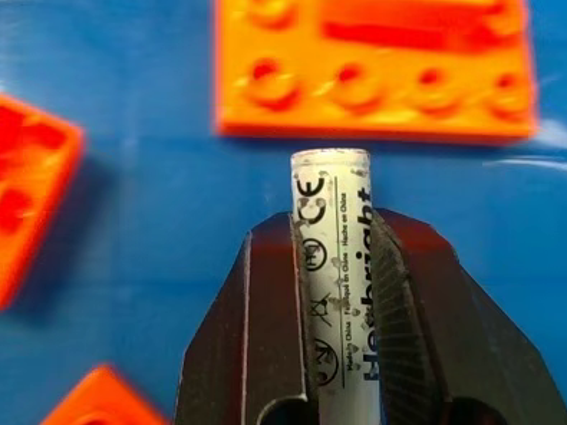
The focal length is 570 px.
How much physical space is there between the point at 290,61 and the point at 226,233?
0.034m

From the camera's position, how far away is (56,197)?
9.6 centimetres

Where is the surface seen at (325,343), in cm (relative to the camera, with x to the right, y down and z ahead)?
(0.7, 2.1, 9.2)

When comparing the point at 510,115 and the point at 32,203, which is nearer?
the point at 32,203

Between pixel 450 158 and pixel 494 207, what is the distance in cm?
1.4

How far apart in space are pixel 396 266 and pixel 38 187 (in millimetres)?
59

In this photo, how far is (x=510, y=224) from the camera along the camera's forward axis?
12.3 cm

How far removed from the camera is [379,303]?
0.089 metres

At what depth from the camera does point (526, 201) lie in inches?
4.92

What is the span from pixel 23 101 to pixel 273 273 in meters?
0.060

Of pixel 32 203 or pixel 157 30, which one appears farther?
pixel 157 30

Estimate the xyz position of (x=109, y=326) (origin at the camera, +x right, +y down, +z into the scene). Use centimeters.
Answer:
(-3.1, 2.0, 9.9)

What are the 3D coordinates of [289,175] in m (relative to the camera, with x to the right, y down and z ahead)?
(0.001, -0.007, 0.111)

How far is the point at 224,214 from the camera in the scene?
107 mm

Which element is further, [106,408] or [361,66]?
[361,66]

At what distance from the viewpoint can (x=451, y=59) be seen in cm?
11.4

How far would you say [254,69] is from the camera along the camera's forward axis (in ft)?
0.342

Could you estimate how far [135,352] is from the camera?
0.325ft

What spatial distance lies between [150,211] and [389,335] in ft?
0.160

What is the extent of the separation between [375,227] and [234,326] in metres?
0.033

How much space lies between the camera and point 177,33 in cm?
11.2
